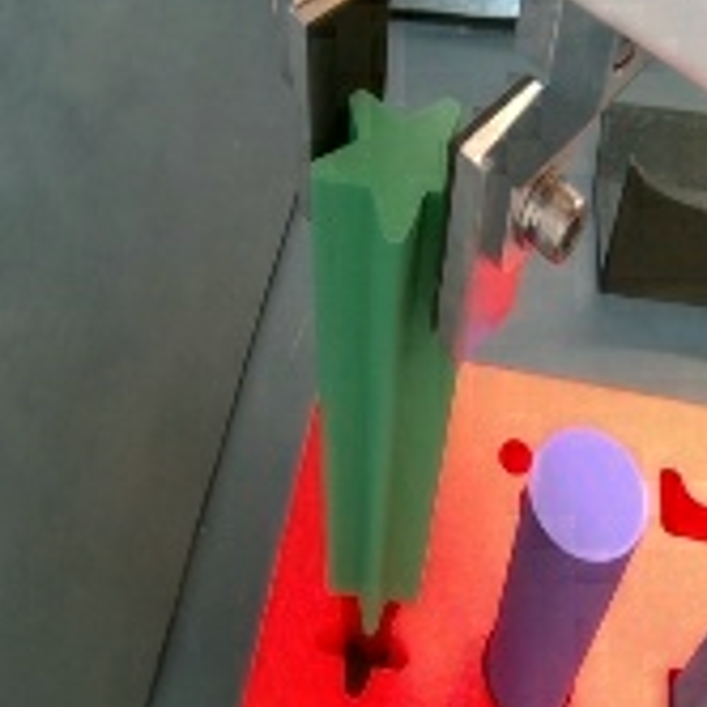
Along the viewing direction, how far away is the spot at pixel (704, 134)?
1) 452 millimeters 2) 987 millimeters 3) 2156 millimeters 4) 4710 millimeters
1

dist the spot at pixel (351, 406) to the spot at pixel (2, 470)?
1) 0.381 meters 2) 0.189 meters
2

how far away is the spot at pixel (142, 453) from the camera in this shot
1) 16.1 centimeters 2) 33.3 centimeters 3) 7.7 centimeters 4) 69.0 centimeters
2

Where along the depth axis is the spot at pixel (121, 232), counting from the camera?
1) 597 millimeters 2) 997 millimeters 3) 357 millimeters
3

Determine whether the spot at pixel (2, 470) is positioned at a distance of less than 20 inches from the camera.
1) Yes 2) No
1

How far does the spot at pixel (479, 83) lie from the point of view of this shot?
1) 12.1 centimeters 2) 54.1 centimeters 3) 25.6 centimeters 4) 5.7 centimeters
2

